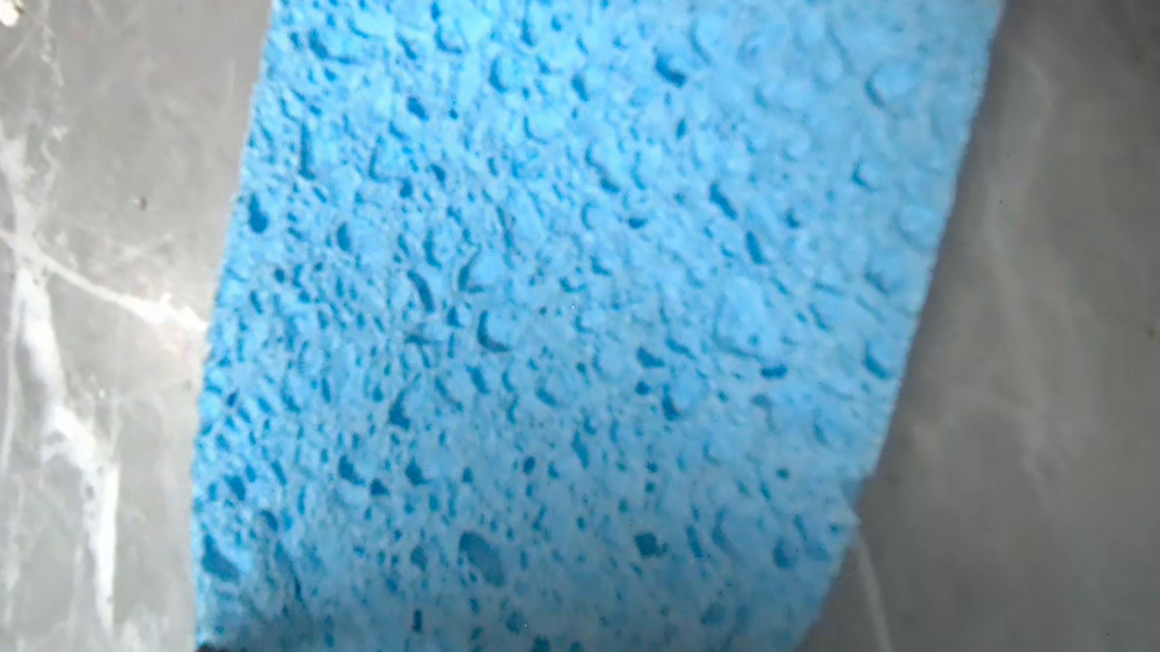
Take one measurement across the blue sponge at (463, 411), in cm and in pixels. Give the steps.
Real size ≈ 7.2 cm
Endpoints: (211, 352), (850, 502)
Apparent size = √((850 − 211)² + (502 − 352)²) = 656 px
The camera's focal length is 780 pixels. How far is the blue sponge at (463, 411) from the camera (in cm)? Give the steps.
Depth = focal length × real size ÷ apparent size = 780 × 7.2 ÷ 656 = 8.6 cm
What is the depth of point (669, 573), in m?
0.083
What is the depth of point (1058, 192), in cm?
8.9
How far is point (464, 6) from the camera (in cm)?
8.5
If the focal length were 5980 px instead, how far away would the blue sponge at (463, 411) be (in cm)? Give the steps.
Depth = focal length × real size ÷ apparent size = 5980 × 7.2 ÷ 656 = 65.6 cm
